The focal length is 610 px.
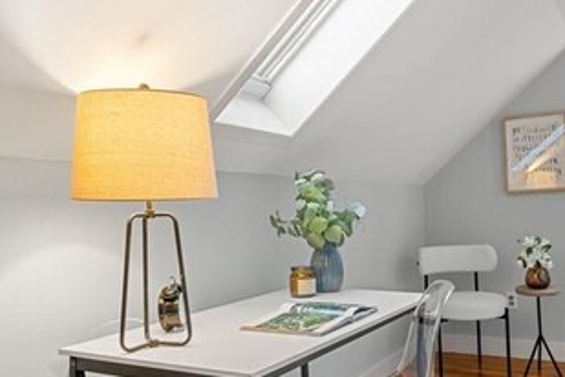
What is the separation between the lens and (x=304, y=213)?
2284 millimetres

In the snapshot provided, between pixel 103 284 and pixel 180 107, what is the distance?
67cm

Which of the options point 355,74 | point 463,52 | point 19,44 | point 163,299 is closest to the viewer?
point 19,44

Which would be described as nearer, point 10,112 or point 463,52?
point 10,112

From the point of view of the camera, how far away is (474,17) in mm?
2695

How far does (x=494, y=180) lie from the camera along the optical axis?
4042 mm

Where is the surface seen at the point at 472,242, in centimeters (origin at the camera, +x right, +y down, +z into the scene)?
(133, 37, 411)

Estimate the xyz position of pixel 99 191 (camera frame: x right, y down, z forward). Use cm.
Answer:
(-40, 1, 142)

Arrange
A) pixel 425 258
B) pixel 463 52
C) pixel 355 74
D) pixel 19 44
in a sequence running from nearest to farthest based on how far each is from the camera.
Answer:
pixel 19 44, pixel 355 74, pixel 463 52, pixel 425 258

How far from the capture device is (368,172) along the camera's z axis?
3.41m

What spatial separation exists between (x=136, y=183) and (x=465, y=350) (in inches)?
130

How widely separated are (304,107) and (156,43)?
0.91m

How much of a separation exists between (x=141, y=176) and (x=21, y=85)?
0.38 metres

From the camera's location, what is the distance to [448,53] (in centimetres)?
287

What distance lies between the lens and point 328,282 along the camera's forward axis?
238 centimetres

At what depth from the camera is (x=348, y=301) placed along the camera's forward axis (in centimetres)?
221

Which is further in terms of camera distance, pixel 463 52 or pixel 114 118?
pixel 463 52

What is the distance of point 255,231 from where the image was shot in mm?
2511

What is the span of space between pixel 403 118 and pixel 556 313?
1794 mm

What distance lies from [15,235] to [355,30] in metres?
1.45

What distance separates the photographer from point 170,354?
5.07 feet

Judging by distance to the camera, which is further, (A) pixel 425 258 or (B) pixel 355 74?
(A) pixel 425 258

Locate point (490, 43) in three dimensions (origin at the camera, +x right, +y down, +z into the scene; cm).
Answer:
(108, -75, 304)
